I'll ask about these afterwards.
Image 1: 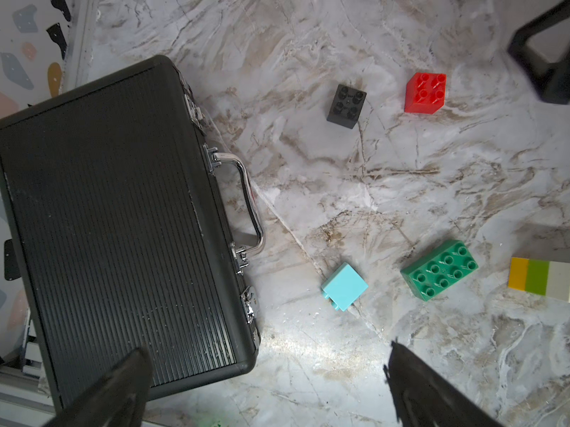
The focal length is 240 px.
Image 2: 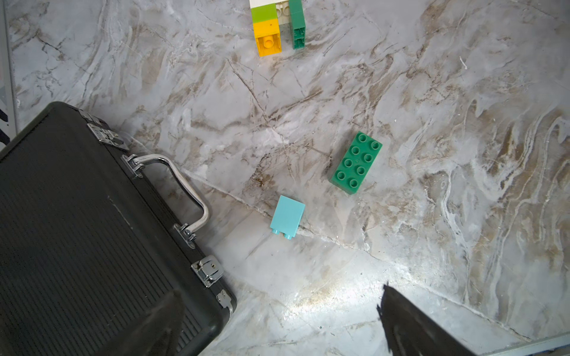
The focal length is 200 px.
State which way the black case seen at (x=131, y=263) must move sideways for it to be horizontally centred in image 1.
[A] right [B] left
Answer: [A]
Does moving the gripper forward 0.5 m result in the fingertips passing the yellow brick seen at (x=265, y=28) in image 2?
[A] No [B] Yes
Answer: [B]
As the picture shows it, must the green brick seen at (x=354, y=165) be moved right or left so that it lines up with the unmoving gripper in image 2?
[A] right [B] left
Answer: [B]
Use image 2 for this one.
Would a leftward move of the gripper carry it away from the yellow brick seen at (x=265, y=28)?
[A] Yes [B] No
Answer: [B]
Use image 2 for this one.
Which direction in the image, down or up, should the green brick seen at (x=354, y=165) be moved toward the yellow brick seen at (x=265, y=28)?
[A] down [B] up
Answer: [B]
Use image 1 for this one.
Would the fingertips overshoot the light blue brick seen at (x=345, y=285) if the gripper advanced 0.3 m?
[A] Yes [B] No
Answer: [A]
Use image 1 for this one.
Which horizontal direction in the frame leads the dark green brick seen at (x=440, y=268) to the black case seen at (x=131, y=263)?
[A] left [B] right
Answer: [A]
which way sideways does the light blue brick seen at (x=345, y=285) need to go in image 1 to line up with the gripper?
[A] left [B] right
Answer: [A]
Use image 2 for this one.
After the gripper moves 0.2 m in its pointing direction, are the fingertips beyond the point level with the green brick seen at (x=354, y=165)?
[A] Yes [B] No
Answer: [A]
